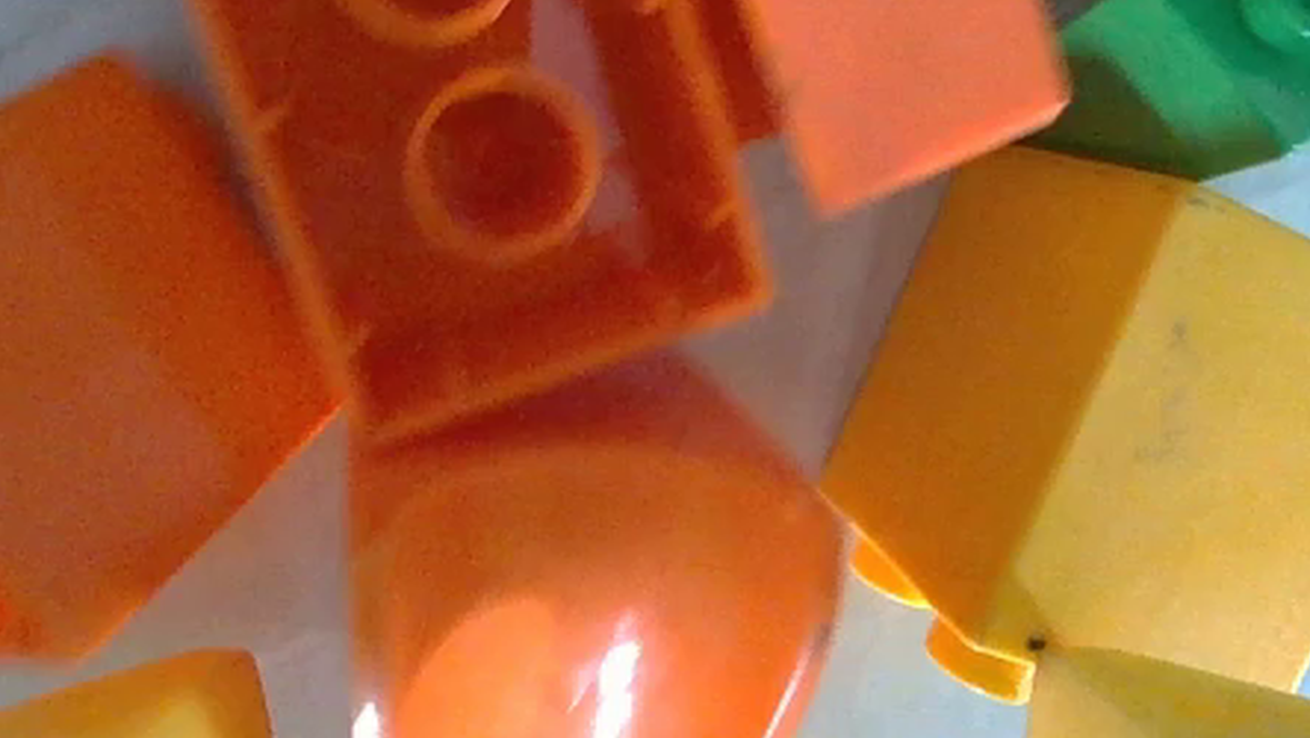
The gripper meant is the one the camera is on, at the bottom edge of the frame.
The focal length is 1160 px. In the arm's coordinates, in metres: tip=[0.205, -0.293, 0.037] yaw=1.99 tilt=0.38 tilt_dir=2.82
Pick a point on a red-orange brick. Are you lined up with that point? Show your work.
Red-orange brick: pixel (582, 698)
Going straight down, the gripper lands at: (647, 711)
Offset right in the image ≈ -0.008 m
Offset up in the image ≈ 0.010 m
Image right, in the arm's axes = (cos(yaw), sin(yaw)) = (cos(1.99), sin(1.99)) = (-0.407, 0.913)
Image up, in the arm's axes = (-sin(yaw), cos(yaw)) = (-0.913, -0.407)
Move = offset right · image right + offset up · image up = -0.008 · (-0.407, 0.913) + 0.010 · (-0.913, -0.407) = (-0.006, -0.011) m
Goal = tip + move = (0.205, -0.293) + (-0.006, -0.011) = (0.199, -0.304) m
Distance to move = √((-0.006)² + (-0.011)²) = 0.013 m
Lined up (within 0.02 m)? 0.013 < 0.02, so yes
